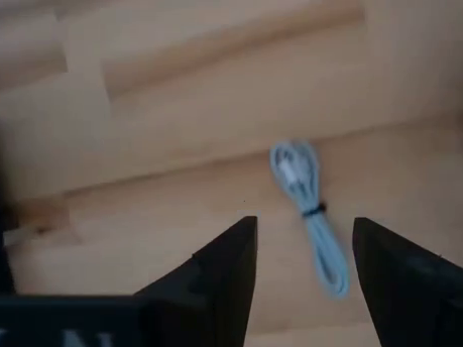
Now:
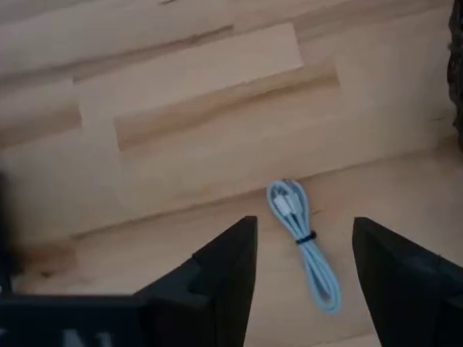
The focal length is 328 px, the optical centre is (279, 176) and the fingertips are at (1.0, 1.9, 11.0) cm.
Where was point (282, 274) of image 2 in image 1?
[288, 247]
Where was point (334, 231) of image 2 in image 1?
[344, 205]
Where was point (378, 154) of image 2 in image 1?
[400, 117]
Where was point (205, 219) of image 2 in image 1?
[205, 181]
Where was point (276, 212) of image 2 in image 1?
[281, 179]
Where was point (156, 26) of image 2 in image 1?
out of view
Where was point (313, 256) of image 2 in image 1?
[320, 233]
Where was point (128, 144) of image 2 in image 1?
[119, 92]
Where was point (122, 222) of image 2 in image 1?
[116, 180]
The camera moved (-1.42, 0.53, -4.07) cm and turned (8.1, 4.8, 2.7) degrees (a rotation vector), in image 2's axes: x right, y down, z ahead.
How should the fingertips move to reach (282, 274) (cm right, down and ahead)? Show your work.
Same point in image 1: (288, 247)
Lens distortion: small
Corrected for the turn = (288, 247) rotated by (-8.1, -4.8, -2.7) degrees = (265, 298)
Shift in y = 298 − 274 = 24 px
Pixels from centre = 298 − 176 = 122 px
Depth = (focal length × move down − pixels from centre × move ahead) / shift = (328 × 0.53 − 122 × (-4.07)) / 24 = (173.84 − (-496.54)) / 24 = 670.38 / 24 = 27.9 cm
Right of the camera = (x − centre x) × depth / focal length = (282 − 279) × 27.9 / 328 = 0.3 cm
Down from the camera = (y − centre y) × depth / focal length = (274 − 176) × 27.9 / 328 = 8.3 cm
Offset = (right, down, depth) − fingertips = (0.3, 8.3, 27.9) − (1.0, 1.9, 11.0) = (-0.7, 6.4, 16.9) cm
Between the fingers? no
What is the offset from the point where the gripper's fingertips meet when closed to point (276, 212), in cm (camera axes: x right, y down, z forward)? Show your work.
Same point in image 1: (281, 179)
Lens distortion: small
Corrected for the turn = (281, 179) rotated by (-8.1, -4.8, -2.7) degrees = (255, 226)
Shift in x = 255 − 276 = -21 px
Pixels from centre = 255 − 279 = -24 px
Depth = (focal length × move right − pixels from centre × move ahead) / shift = (328 × (-1.42) − (-24) × (-4.07)) / (-21) = (-465.76 − 97.68) / (-21) = -563.44 / (-21) = 26.8 cm
Right of the camera = (x − centre x) × depth / focal length = (276 − 279) × 26.8 / 328 = -0.2 cm
Down from the camera = (y − centre y) × depth / focal length = (212 − 176) × 26.8 / 328 = 2.9 cm
Offset = (right, down, depth) − fingertips = (-0.2, 2.9, 26.8) − (1.0, 1.9, 11.0) = (-1.2, 1.0, 15.8) cm
Between the fingers? no
